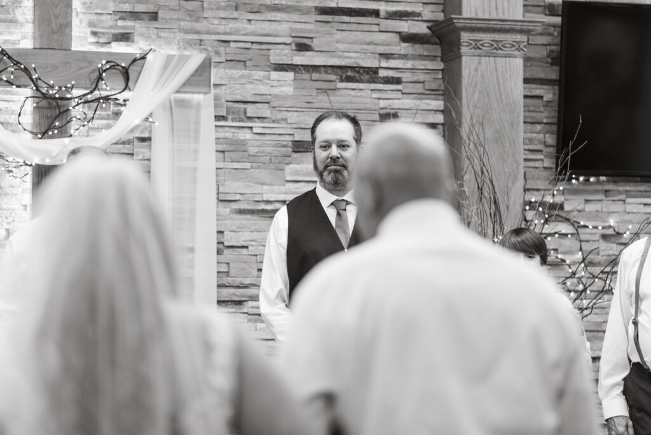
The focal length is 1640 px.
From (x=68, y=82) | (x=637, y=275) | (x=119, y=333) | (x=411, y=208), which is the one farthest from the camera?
(x=68, y=82)

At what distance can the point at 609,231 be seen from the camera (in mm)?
9687

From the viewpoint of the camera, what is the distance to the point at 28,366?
7.35 ft

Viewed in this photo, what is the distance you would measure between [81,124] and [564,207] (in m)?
2.89

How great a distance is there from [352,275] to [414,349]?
0.18m

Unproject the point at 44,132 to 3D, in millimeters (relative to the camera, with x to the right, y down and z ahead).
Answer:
(-1432, -433, 8372)

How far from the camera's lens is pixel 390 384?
2.57 metres

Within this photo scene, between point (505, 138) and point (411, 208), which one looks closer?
point (411, 208)

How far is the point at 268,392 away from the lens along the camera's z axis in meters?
2.44

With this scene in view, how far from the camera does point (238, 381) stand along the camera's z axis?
2424 mm

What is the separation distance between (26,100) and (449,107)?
7.88ft

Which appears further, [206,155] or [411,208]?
[206,155]

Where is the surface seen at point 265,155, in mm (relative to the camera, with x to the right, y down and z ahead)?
(-331, -341, 9040)

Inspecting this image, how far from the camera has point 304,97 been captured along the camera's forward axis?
359 inches

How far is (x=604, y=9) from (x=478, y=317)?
278 inches

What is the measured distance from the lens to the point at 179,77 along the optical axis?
8.30 metres

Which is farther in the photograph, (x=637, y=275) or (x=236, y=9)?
(x=236, y=9)

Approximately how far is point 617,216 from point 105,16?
10.6 ft

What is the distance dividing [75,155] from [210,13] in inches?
138

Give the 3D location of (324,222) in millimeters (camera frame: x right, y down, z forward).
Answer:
(-4, 21, 6350)

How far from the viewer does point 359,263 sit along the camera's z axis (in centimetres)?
269

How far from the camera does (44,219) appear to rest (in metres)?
2.34

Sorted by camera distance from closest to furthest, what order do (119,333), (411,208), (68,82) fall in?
(119,333) → (411,208) → (68,82)
